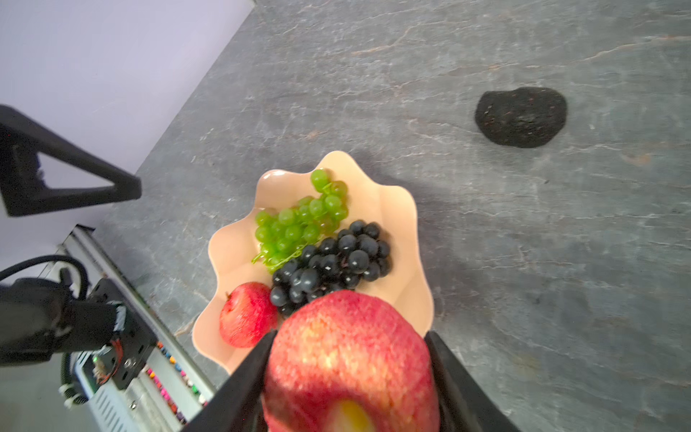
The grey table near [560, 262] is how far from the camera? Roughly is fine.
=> about 22cm
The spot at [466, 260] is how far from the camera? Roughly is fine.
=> about 25cm
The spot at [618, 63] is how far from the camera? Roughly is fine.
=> about 27cm
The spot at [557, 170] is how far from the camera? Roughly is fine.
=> about 25cm
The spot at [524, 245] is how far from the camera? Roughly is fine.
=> about 24cm
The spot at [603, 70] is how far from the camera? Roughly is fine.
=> about 27cm
